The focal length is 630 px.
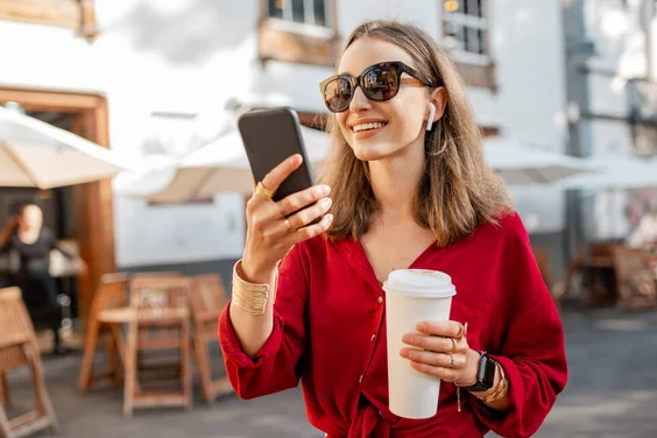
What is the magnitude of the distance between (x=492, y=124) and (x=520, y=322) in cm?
1161

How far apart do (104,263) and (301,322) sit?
6983 mm

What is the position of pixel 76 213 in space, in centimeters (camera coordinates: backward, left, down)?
(-831, 335, -7)

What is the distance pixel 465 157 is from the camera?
1603 millimetres

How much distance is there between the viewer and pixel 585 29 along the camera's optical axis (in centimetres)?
1418

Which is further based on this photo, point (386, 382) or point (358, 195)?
point (358, 195)

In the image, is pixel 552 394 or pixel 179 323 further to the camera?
pixel 179 323

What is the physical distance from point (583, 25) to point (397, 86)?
1438 centimetres

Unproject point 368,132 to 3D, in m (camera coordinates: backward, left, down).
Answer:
(-1.43, -0.09, -0.20)

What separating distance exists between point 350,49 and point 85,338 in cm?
714

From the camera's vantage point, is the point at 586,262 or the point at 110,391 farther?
the point at 586,262

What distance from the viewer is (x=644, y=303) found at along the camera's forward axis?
10.7m

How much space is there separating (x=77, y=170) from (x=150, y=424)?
2.20 m

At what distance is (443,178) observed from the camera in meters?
1.55

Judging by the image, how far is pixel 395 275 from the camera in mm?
1266

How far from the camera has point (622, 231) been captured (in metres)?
15.4

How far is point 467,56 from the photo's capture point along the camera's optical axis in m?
12.4

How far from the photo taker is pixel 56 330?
7755 mm

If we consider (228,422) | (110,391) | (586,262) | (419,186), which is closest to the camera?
(419,186)

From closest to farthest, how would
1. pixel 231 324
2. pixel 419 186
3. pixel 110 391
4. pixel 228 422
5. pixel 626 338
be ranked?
pixel 231 324
pixel 419 186
pixel 228 422
pixel 110 391
pixel 626 338

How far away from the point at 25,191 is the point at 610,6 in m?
13.6

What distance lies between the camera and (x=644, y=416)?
497cm

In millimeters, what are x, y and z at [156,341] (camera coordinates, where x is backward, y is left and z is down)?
(-5610, 1543, 1104)
